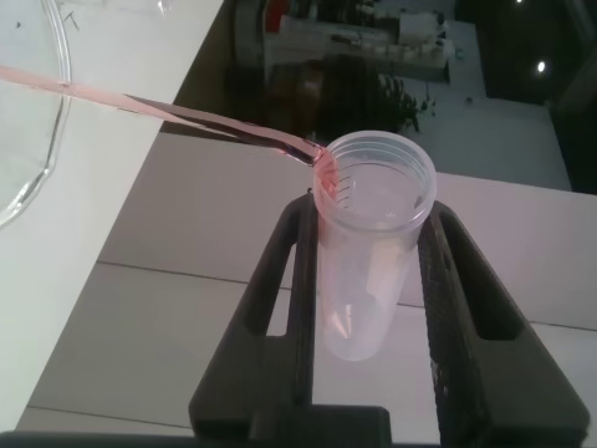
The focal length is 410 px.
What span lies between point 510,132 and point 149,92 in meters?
3.564

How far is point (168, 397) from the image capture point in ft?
3.256

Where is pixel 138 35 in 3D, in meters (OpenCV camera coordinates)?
(-0.138, -0.165, 0.365)

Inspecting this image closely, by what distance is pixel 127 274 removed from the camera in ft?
3.901

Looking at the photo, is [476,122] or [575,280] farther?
[476,122]

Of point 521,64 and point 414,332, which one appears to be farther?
point 521,64

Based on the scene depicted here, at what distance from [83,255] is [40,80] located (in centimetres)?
13.1

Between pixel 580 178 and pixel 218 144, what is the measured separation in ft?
10.288

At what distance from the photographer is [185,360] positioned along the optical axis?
1048mm

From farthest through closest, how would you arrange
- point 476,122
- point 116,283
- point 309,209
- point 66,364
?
point 476,122 → point 116,283 → point 66,364 → point 309,209

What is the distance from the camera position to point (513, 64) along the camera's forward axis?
3604mm

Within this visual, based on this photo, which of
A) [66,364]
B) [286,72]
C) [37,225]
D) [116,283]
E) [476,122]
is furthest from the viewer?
[476,122]

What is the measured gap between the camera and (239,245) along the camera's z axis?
46.76 inches

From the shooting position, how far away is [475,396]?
68 millimetres

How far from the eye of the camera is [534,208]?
1133mm

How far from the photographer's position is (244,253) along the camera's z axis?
118.8cm

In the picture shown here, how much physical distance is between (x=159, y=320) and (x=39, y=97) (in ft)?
3.072

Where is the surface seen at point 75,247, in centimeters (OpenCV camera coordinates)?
(-16.3, 1.7, 31.0)

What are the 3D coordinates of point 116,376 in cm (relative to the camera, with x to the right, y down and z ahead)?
(-44.3, 37.3, 101.9)

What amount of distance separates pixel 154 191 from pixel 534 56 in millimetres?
3855

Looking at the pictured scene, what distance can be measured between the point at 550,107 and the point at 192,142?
11.435 ft

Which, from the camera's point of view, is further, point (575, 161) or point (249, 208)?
point (575, 161)

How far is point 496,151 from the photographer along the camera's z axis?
10.465 ft
